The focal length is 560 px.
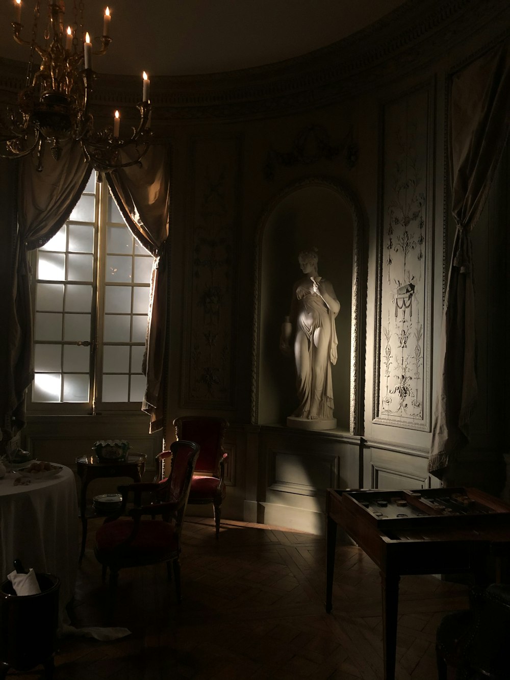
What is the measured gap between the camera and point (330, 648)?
2824 mm

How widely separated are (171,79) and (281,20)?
1.33 meters

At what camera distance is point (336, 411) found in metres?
5.24

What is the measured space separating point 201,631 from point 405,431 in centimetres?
202

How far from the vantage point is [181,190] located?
17.5ft

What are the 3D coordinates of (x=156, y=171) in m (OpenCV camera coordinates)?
(-0.94, -1.61, 5.32)

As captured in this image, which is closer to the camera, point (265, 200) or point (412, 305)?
point (412, 305)

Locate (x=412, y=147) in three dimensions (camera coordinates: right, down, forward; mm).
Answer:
(1207, -1479, 4289)

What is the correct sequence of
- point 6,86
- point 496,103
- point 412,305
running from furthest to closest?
1. point 6,86
2. point 412,305
3. point 496,103

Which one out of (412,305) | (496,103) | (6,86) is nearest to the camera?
(496,103)

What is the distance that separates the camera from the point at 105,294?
5.43 meters

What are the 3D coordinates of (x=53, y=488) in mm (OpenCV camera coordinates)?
(-1099, 811, 3055)

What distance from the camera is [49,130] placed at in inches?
108

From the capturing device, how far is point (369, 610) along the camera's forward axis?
129 inches

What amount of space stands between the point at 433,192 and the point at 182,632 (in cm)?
331

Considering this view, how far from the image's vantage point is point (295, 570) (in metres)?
3.89

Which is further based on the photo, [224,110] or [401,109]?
[224,110]

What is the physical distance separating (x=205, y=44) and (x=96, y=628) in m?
4.42

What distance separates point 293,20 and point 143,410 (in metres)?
3.53

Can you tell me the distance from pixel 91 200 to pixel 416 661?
4663 mm

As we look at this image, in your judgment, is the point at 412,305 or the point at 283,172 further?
the point at 283,172

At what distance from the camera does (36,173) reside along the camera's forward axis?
5.09 meters

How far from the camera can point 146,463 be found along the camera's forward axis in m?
5.40
